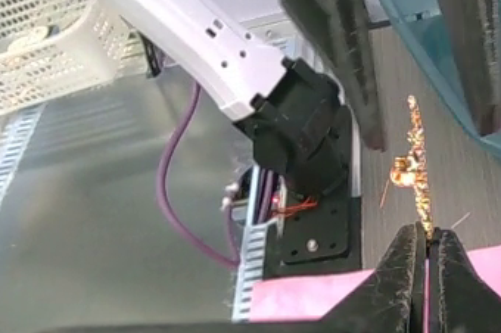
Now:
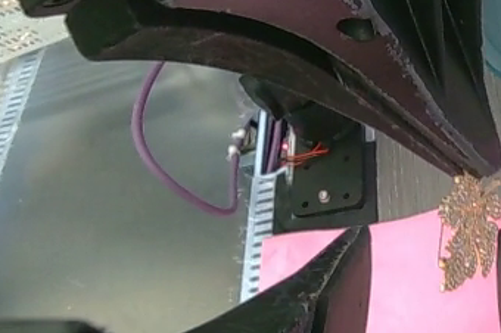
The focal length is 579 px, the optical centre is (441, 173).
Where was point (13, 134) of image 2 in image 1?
[9, 183]
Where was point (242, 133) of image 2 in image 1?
[236, 186]
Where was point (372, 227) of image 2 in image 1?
[356, 275]
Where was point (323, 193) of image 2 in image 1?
[311, 242]
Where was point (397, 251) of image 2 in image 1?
hidden
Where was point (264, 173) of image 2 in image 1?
[255, 223]
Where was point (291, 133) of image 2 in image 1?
[282, 187]
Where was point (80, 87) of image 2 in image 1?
[78, 140]
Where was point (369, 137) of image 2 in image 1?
[355, 191]
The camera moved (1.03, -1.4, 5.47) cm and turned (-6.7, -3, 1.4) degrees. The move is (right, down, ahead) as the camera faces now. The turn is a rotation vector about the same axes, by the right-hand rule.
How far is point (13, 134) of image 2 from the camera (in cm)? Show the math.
Same point in image 1: (9, 183)
Lens distortion: too large to triangulate
Depth: about 69.4 cm
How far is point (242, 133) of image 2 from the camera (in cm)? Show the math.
Same point in image 1: (236, 186)
Lens distortion: small
Without the rotation = (236, 186) rotated by (6.7, 3, -1.4) degrees = (268, 123)
Shift in x = 268 - 242 = 26 px
Pixels from centre = 268 - 441 = -173 px
Depth = (focal length * move right - pixels from centre * move ahead) / shift = (579 * 1.03 - (-173) * 5.47) / 26 = (596.37 - (-946.31)) / 26 = 1542.68 / 26 = 59.3 cm
